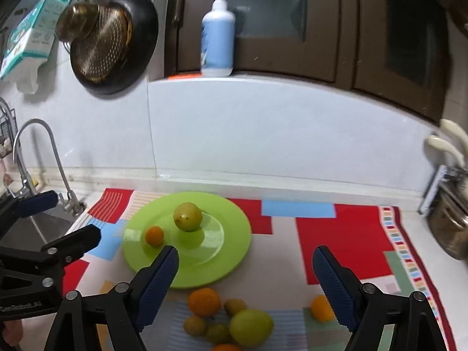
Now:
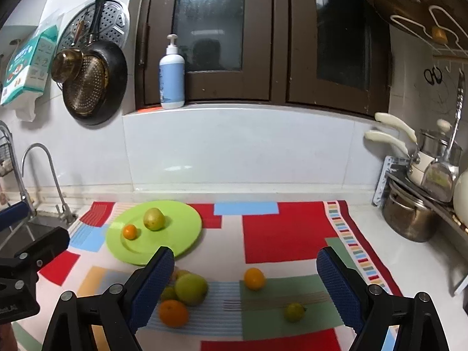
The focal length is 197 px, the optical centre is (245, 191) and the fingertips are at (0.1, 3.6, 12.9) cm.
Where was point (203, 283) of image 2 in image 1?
[266, 321]
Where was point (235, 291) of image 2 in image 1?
[298, 323]
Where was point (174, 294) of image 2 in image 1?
[228, 335]
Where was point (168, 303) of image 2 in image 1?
[223, 350]
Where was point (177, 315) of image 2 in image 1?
out of view
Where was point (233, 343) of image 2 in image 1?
out of view
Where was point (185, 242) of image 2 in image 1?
[233, 254]
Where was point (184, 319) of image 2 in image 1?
out of view
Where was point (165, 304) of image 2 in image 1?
out of view
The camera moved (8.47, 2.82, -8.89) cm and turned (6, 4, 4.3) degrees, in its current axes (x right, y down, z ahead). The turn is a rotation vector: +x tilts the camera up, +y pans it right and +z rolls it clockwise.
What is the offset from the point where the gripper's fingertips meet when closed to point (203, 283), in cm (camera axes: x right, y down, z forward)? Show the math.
Same point in image 1: (266, 321)
Lens distortion: too large to triangulate
Depth by eye ≈ 25.0 cm
Right of the camera ≈ -5.9 cm
Down from the camera ≈ 12.8 cm
From the fingertips = (right, down, depth) - fingertips = (-5.9, 12.8, 25.0) - (0.1, 3.6, 12.9) = (-6.0, 9.2, 12.1) cm
Is that point where the fingertips would close? no
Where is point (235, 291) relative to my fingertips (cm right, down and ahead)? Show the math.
Same point in image 1: (298, 323)
Lens distortion: too large to triangulate
Depth by eye ≈ 28.2 cm
Right of the camera ≈ -1.7 cm
Down from the camera ≈ 15.8 cm
From the fingertips = (right, down, depth) - fingertips = (-1.7, 15.8, 28.2) - (0.1, 3.6, 12.9) = (-1.8, 12.2, 15.3) cm
Is that point where the fingertips would close? no
